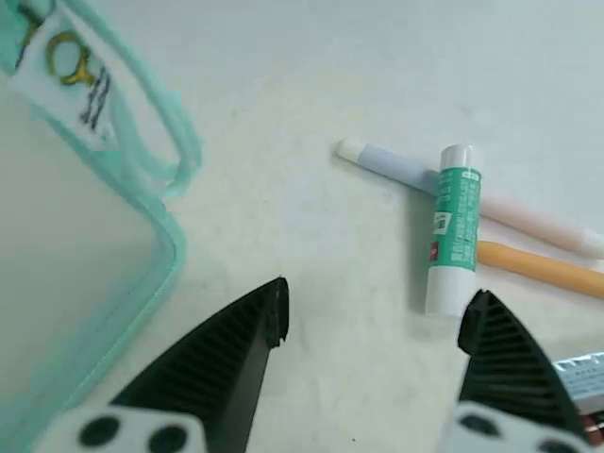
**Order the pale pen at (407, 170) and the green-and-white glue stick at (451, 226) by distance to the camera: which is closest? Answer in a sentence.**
It looks like the green-and-white glue stick is nearer.

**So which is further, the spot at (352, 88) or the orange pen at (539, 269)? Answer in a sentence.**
It's the spot at (352, 88).

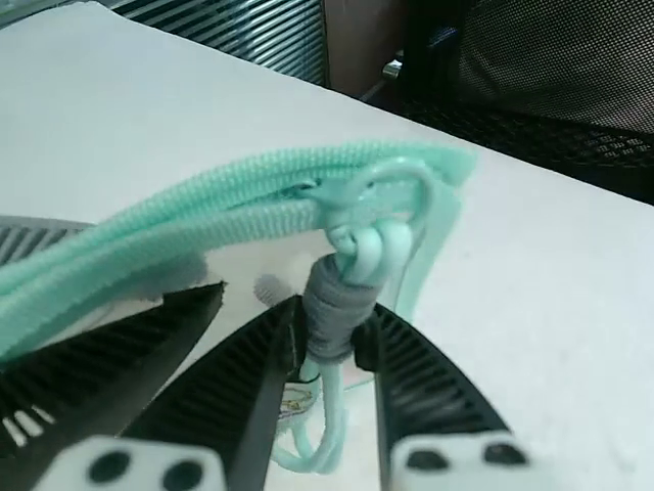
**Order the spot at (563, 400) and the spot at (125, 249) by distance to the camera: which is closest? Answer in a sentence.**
It looks like the spot at (125, 249) is nearer.

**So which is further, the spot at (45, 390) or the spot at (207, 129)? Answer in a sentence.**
It's the spot at (207, 129).

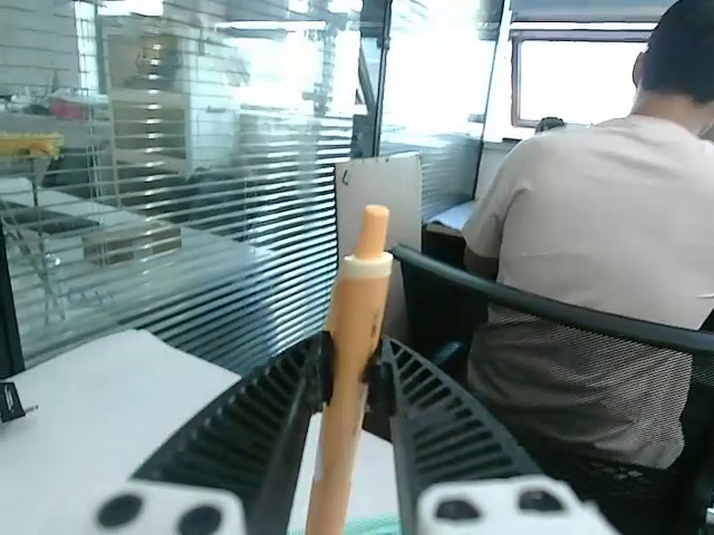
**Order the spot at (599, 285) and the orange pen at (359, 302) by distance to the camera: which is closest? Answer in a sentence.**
It looks like the orange pen at (359, 302) is nearer.

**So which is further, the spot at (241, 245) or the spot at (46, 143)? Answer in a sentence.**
It's the spot at (241, 245).

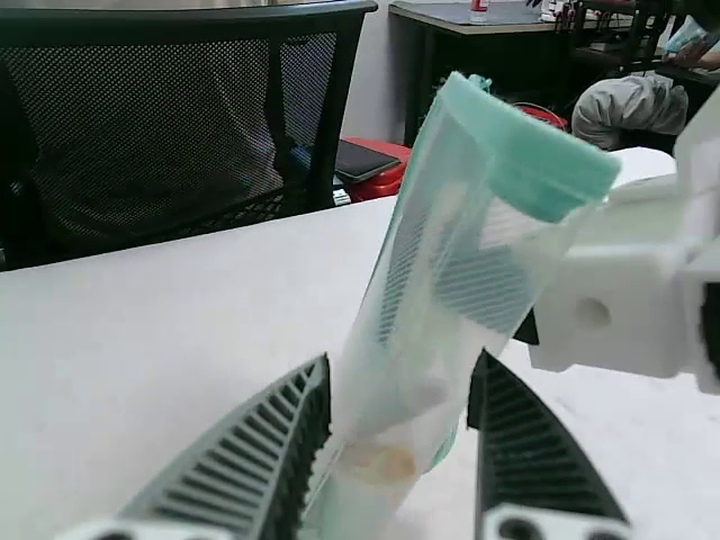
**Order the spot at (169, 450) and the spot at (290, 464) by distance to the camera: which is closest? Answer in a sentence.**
It looks like the spot at (290, 464) is nearer.

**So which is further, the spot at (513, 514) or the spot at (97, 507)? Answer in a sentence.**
It's the spot at (97, 507).

